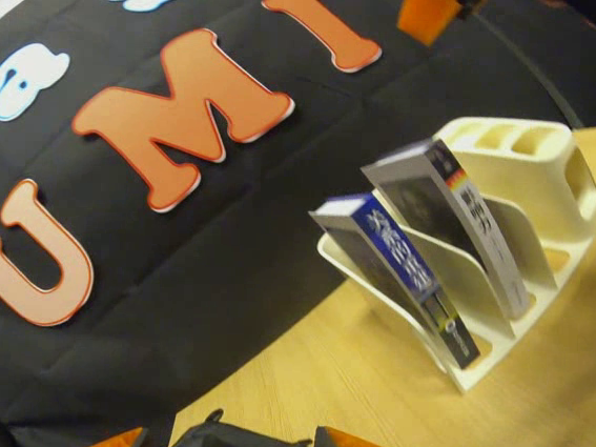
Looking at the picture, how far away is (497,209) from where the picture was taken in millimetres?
349

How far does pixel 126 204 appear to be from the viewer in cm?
61.5

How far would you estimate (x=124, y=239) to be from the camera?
0.620 m

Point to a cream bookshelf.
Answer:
[526,236]

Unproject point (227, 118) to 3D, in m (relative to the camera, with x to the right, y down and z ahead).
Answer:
(-0.132, -0.249, 0.652)

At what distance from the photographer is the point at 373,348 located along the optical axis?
505 millimetres

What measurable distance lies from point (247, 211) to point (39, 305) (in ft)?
1.752

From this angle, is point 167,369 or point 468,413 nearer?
point 468,413

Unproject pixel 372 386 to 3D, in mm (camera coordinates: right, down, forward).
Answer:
(120, 255, 424)

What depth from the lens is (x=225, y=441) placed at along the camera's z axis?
0.368 meters

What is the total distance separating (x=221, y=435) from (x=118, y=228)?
19.30 inches

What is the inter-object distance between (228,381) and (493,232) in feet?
2.271

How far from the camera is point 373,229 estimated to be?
0.310 m

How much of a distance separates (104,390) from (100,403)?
0.054 metres

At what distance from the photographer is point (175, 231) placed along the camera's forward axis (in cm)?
65.1

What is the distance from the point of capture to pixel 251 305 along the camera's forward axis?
0.727 metres

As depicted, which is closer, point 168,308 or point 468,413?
point 468,413
